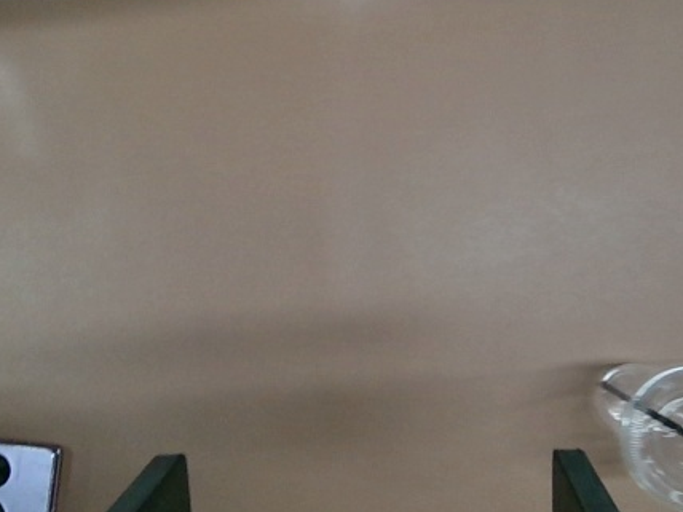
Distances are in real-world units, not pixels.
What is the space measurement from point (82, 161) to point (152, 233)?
0.323 ft

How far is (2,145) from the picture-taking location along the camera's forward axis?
0.626 meters

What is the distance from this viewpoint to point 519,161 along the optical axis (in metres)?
0.551

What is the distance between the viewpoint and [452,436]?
1.809 feet

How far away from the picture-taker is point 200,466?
1.917 ft

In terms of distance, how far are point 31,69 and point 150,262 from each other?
225mm

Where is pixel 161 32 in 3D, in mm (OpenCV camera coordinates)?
(-171, -215, 607)

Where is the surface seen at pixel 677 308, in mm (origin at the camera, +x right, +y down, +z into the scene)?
(302, 48, 525)

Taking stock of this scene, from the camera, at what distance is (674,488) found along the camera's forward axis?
395 mm

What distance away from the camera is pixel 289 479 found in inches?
22.50

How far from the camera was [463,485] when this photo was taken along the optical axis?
0.548 meters

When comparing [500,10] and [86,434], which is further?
[86,434]

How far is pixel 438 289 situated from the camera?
55.8 centimetres

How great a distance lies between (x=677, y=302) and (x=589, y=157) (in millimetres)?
153

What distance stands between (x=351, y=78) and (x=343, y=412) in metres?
0.308

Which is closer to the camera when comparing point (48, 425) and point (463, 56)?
point (463, 56)

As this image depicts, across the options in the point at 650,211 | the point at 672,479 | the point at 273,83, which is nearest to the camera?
the point at 672,479

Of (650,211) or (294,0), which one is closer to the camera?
(650,211)

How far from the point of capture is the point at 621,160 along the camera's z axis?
1.762 ft

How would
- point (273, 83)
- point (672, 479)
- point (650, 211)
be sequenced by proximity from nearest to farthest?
point (672, 479)
point (650, 211)
point (273, 83)

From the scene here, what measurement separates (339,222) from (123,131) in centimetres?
22.5

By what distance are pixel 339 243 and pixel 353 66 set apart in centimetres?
16.7

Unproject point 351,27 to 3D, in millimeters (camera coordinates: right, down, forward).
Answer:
(11, -216, 580)
